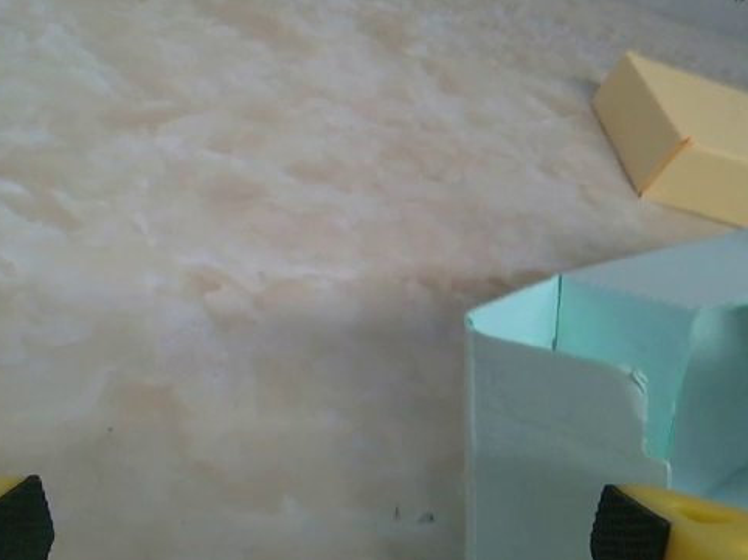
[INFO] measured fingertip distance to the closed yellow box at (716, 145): 36.0 centimetres.
